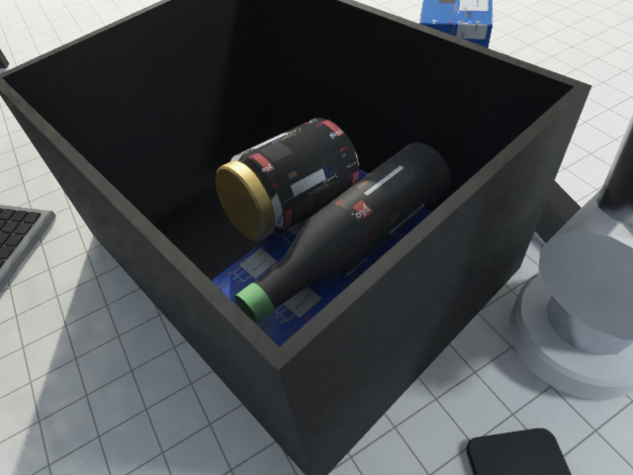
Input: What's the range from the camera to the bottle at (351,228)? No need to be exact.
Output: 41 cm
Input: Estimate depth: the jar at (287,178). No need to be exact.
Output: 43 cm
Input: Which is closest to the camera between the surface at (262,246) and the surface at (430,461)?
Output: the surface at (430,461)
